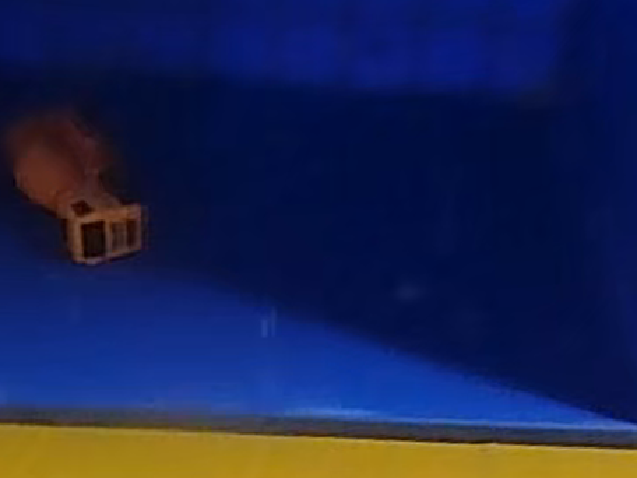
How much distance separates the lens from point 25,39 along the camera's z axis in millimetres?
675

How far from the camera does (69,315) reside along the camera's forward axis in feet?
1.897

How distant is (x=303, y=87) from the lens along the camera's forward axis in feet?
2.399

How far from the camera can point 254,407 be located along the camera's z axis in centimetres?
56.1

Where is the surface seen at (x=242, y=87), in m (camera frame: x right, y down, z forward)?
(-0.051, -0.100, 0.724)

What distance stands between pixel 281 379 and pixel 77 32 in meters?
0.265

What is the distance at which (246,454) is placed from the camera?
21.23 inches

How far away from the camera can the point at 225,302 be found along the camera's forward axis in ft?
1.966

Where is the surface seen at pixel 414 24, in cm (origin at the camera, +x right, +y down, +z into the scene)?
(6.0, -13.7, 70.4)

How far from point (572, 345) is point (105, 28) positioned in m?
0.343

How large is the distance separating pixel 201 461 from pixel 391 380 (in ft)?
0.355

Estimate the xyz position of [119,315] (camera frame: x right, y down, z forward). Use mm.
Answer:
(-106, 40, 583)

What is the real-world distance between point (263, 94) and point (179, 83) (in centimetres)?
5.6

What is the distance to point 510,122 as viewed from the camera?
0.720m

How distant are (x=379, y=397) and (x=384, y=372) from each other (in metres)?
0.015

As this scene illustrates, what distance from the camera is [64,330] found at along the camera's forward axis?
0.572m

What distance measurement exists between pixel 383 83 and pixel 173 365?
258 mm

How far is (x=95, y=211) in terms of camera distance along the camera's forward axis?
22.64 inches
